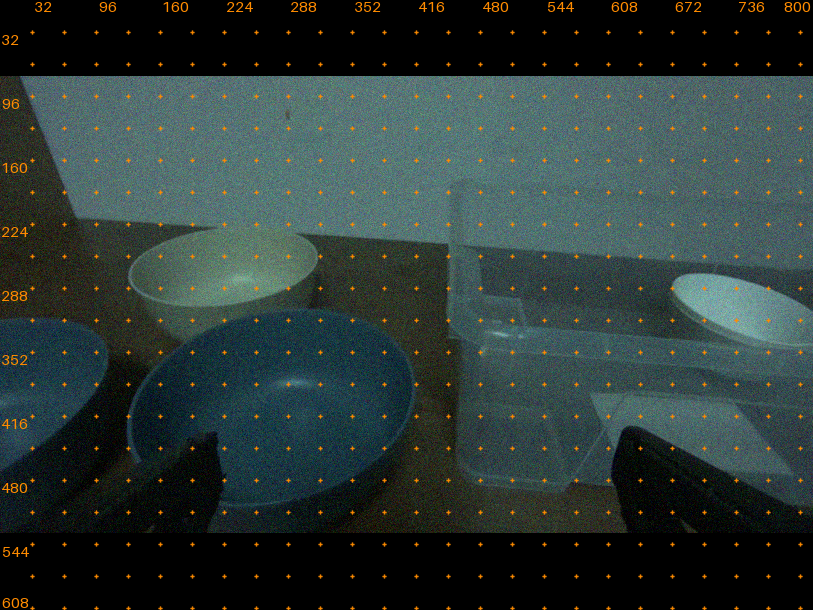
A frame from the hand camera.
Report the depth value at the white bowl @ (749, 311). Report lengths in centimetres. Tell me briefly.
I'd estimate 37.1 cm.
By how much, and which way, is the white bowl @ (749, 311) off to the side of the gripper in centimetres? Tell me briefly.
Around 31.1 cm right.
